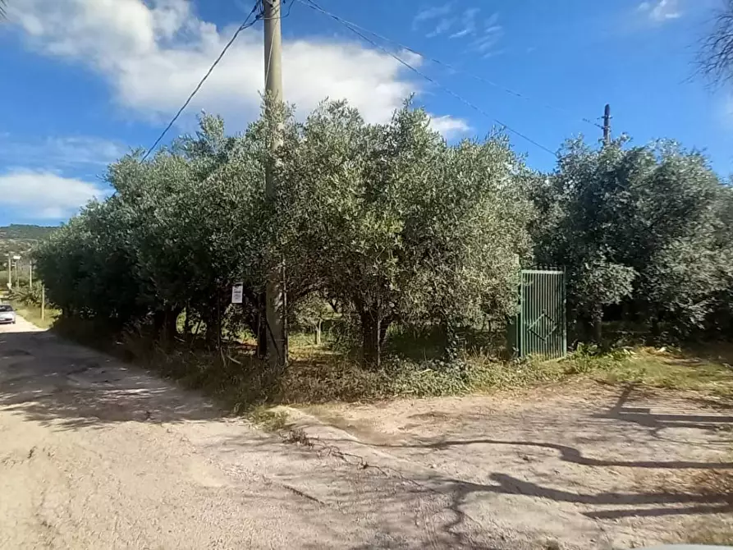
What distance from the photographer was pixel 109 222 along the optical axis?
15664mm

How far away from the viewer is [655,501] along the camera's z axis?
473cm

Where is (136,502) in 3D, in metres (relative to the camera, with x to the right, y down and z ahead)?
(-2.16, 2.14, 5.23)

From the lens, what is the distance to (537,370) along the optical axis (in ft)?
35.6

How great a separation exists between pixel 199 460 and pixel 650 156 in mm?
11802

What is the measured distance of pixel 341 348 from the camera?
36.3 ft

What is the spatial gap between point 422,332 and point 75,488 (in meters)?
6.25

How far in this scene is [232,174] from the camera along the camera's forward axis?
10.3m

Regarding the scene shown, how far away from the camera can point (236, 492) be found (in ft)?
17.5

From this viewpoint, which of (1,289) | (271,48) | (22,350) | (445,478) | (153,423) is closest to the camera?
(445,478)

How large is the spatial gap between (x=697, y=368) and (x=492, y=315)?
4593 mm

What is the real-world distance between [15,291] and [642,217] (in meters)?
70.1

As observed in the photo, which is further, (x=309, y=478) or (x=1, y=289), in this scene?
(x=1, y=289)

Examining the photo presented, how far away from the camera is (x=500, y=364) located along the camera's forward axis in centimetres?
1091

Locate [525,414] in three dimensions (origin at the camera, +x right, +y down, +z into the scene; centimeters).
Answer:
(225, 198, 788)

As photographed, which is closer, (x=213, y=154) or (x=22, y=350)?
(x=213, y=154)

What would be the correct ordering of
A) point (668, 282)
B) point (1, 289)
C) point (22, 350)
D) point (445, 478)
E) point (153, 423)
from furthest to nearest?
point (1, 289), point (22, 350), point (668, 282), point (153, 423), point (445, 478)

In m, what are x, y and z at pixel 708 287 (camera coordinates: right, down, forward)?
(8.37, 0.31, 13.62)

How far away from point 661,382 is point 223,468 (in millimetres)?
7949

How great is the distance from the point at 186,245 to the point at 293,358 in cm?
329

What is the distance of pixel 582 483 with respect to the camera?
5.20m

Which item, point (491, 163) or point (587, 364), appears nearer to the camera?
point (491, 163)

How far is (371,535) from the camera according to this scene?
14.1 ft
